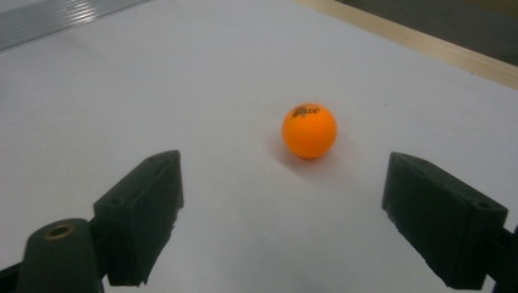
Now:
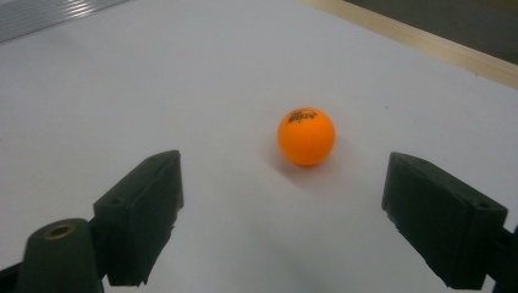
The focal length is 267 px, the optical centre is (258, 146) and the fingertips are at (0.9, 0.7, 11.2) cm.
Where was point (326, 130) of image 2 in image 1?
[329, 124]
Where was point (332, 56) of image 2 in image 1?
[334, 56]
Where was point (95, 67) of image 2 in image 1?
[106, 68]
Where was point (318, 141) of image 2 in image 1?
[320, 134]
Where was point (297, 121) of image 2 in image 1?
[300, 116]
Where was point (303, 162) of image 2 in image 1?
[306, 156]
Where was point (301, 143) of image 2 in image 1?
[304, 137]
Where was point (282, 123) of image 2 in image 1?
[287, 118]
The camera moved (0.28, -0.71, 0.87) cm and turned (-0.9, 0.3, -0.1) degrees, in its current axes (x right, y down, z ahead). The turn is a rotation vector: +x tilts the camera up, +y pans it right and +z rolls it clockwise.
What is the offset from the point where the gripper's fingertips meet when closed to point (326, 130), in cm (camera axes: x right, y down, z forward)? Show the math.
In image 1: (329, 124)
Lens distortion: small
Without the rotation = (329, 124) rotated by (0.9, -0.3, 0.1) degrees = (328, 120)
Disparity in y = 120 - 130 = -10 px
Pixels from centre = 120 - 146 = -26 px
Depth = (focal length * move down - pixels from centre * move ahead) / disparity = (267 * (-0.71) - (-26) * 0.87) / (-10) = (-189.57 - (-22.62)) / (-10) = -166.95 / (-10) = 16.7 cm
Right of the camera = (x - centre x) * depth / focal length = (326 - 258) * 16.7 / 267 = 4.3 cm
Down from the camera = (y - centre y) * depth / focal length = (130 - 146) * 16.7 / 267 = -1.0 cm
From the fingertips = (right, down, depth) - fingertips = (4.3, -1.0, 16.7) - (0.9, 0.7, 11.2) = (3.4, -1.7, 5.5) cm
Would the fingertips close on that exact spot? no
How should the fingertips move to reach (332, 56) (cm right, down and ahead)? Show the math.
In image 1: (334, 56)
Lens distortion: small
Without the rotation = (334, 56) rotated by (0.9, -0.3, 0.1) degrees = (333, 52)
Disparity in y = 52 - 56 = -4 px, too small to triangulate
Estimated depth: about 28.8 cm
Right of the camera = (x - centre x) * depth / focal length = (332 - 258) * 28.8 / 267 = 8.0 cm
Down from the camera = (y - centre y) * depth / focal length = (56 - 146) * 28.8 / 267 = -9.7 cm
From the fingertips = (right, down, depth) - fingertips = (8.0, -9.7, 28.8) - (0.9, 0.7, 11.2) = (7.1, -10.4, 17.6) cm
Would the fingertips close on that exact spot? no
